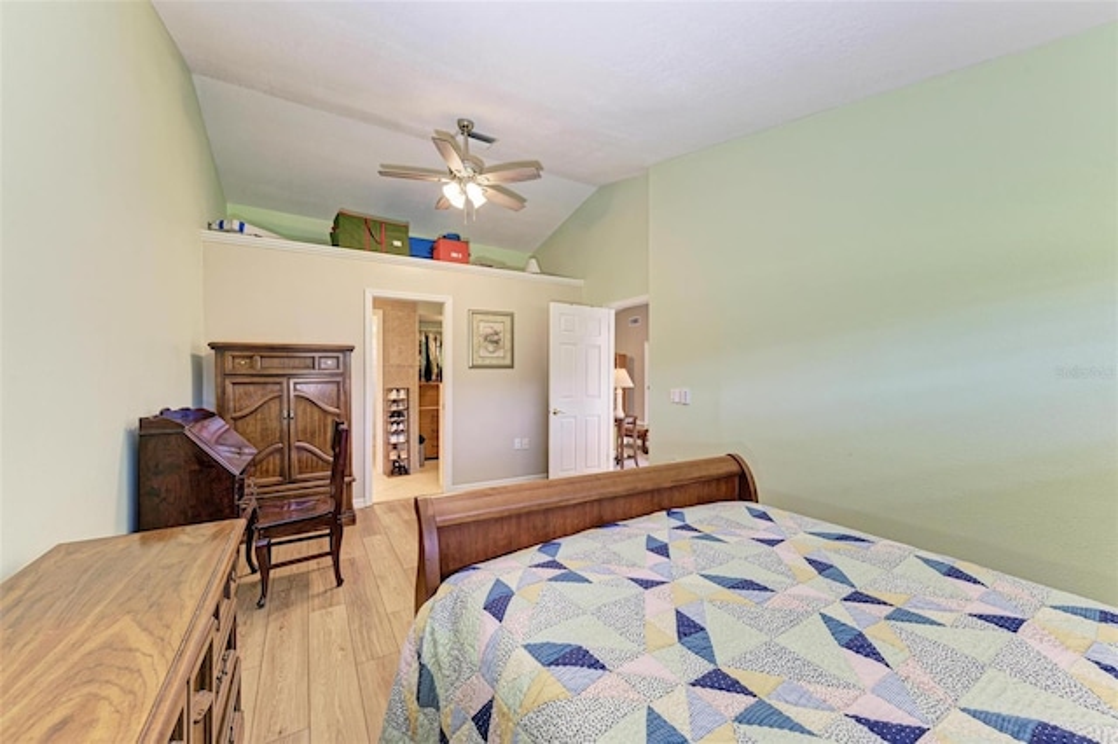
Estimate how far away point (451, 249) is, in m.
4.504
